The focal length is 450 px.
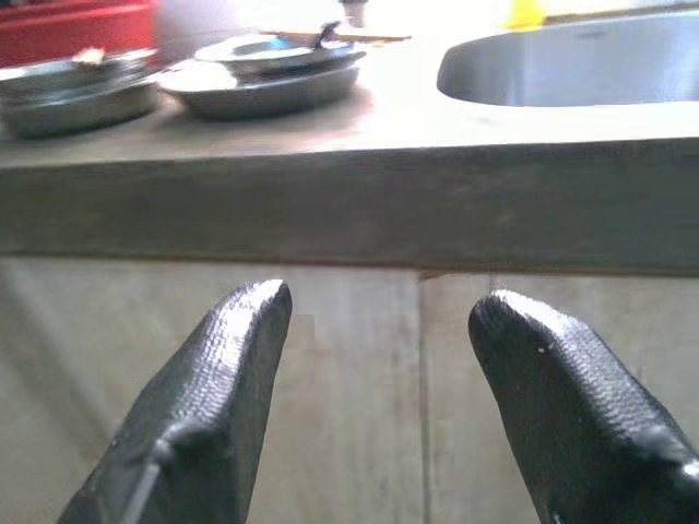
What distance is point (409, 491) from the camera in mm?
502

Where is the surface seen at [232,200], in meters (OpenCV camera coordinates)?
(-0.085, -0.041, 0.300)

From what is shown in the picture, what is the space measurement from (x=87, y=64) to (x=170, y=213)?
0.158 meters

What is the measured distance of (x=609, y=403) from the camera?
61 mm

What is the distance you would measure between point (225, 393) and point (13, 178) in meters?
0.372

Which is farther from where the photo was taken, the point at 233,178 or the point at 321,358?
the point at 321,358

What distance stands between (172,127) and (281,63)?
11.2 centimetres

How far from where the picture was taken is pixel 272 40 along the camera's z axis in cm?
43.3

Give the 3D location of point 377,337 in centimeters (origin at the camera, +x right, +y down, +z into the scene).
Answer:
(1.6, 6.5, 37.6)

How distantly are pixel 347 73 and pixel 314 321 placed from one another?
20.2 cm

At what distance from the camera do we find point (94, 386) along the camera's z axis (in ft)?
1.751

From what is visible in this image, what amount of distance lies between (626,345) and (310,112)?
293mm

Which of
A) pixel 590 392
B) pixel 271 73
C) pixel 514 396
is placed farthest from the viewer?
pixel 271 73

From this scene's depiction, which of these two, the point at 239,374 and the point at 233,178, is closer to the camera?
the point at 239,374

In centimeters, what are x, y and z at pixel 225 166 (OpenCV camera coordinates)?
(-8.6, -6.1, 28.6)

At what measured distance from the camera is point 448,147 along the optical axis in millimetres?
250

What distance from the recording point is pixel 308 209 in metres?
0.291

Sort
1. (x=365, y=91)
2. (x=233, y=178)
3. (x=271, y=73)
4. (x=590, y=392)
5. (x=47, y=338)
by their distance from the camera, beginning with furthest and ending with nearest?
(x=47, y=338), (x=365, y=91), (x=271, y=73), (x=233, y=178), (x=590, y=392)

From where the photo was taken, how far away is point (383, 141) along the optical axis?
27.2 cm

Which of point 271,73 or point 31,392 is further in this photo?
point 31,392

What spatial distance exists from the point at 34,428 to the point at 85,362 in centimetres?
9.3

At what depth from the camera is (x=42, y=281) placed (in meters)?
0.430

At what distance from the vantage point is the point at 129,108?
15.72 inches
